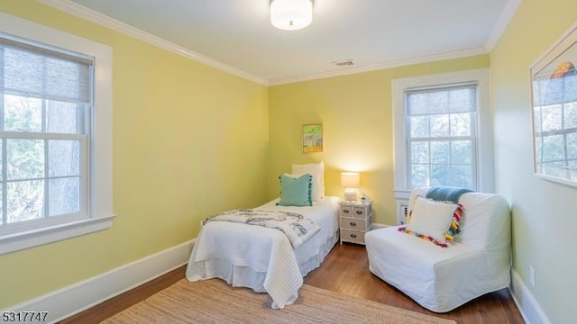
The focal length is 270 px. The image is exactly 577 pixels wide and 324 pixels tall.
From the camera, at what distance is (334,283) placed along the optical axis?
2.59m

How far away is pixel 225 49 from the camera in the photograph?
10.2ft

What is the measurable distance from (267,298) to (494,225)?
2.00m

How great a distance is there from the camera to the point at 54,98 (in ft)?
6.83

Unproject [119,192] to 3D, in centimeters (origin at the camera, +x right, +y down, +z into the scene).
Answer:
(-156, 28, 249)

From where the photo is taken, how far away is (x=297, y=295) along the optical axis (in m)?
2.29

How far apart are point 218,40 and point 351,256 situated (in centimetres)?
287

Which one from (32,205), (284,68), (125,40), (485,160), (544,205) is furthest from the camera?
(284,68)

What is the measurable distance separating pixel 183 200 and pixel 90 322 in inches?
53.5

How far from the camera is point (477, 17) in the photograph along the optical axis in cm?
244

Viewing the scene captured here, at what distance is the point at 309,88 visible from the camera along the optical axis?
422 centimetres

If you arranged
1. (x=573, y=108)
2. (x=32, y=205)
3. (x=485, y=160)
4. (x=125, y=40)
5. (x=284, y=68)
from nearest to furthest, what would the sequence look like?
(x=573, y=108) < (x=32, y=205) < (x=125, y=40) < (x=485, y=160) < (x=284, y=68)

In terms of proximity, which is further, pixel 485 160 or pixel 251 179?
pixel 251 179

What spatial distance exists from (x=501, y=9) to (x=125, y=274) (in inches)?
160

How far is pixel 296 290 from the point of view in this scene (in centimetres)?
229

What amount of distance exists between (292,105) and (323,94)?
0.53 m

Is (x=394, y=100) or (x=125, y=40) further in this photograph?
(x=394, y=100)

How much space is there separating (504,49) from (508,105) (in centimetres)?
56

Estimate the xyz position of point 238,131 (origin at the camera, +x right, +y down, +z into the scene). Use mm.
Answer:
(-736, -444, 3979)

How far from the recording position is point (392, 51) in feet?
10.7

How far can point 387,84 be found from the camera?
369 cm

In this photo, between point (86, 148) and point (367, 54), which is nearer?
point (86, 148)

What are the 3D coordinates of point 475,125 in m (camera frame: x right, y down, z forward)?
(2.28, -0.44, 3.29)
